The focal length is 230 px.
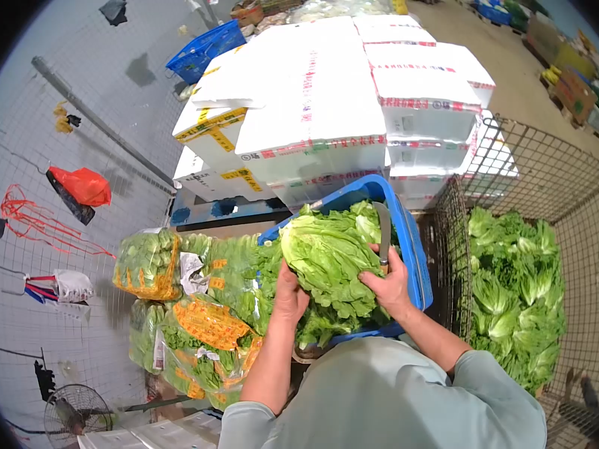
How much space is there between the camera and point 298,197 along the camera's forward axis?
96.0 cm

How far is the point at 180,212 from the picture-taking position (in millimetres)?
1959

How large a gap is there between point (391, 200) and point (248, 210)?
123.3 centimetres

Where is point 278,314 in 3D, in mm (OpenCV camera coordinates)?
(-40, 162, 394)

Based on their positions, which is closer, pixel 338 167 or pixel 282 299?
pixel 282 299

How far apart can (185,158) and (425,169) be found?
1.48 m

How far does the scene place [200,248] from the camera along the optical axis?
1322 mm

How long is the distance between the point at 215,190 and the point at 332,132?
1.28m

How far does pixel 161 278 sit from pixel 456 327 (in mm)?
1472

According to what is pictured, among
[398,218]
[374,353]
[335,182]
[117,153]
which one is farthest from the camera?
[117,153]

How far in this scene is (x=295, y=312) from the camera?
40.6 cm

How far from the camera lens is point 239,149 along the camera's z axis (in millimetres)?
694

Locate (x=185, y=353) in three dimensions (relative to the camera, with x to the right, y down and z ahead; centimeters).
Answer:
(-69.2, 74.6, 108.7)

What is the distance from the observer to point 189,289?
117.9 centimetres

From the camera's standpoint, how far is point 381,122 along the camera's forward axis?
583 mm

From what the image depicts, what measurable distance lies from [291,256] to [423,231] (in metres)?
1.29

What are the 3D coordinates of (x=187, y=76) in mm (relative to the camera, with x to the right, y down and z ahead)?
(-1248, -1649, 1937)

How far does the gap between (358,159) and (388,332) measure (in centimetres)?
52.1

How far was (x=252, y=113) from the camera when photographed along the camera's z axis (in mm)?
742

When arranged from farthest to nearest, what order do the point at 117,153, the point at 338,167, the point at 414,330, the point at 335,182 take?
the point at 117,153, the point at 335,182, the point at 338,167, the point at 414,330

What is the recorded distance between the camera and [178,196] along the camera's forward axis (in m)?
2.00

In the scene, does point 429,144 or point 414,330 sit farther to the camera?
point 429,144

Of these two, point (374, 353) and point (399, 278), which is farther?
point (399, 278)
